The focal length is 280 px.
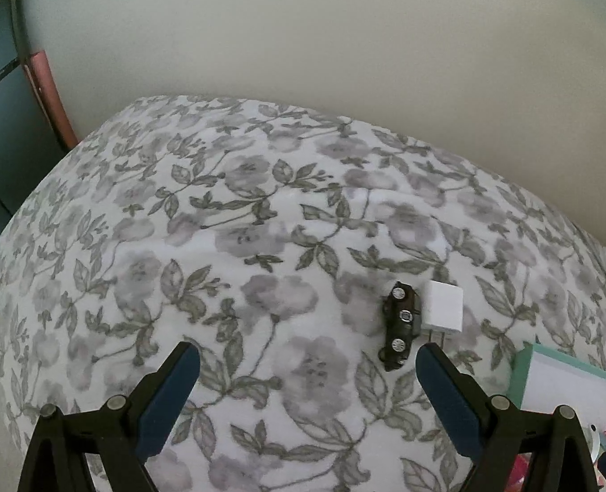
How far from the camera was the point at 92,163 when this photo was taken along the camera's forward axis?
0.402 metres

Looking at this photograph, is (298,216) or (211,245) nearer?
(211,245)

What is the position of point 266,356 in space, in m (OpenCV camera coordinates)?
(-0.030, 0.091, 0.212)

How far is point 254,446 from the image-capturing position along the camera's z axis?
0.168 metres

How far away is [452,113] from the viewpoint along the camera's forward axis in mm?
355

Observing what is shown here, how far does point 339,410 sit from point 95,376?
0.236 m

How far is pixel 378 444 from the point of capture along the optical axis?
16.7 centimetres

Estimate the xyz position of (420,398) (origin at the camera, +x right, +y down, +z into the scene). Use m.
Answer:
(0.098, 0.125, 0.186)

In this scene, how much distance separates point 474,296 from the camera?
0.236 m

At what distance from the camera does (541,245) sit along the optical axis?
0.892 feet

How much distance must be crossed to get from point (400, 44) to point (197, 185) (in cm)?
36.5

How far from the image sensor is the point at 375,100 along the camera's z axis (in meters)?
0.403

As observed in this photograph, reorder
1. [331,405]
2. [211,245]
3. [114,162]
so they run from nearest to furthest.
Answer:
[331,405], [211,245], [114,162]

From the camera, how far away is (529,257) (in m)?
0.261

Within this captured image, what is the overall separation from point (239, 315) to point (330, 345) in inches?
3.28

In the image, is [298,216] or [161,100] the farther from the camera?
[161,100]

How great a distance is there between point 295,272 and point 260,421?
0.450 feet

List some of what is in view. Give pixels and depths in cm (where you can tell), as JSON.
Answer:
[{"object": "small black toy car", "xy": [400, 325], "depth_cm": 19.4}, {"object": "floral bedspread", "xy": [235, 274], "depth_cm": 25.5}, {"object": "teal-rimmed white tray", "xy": [575, 366]}, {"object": "white charger cube", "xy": [443, 315], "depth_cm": 20.2}]
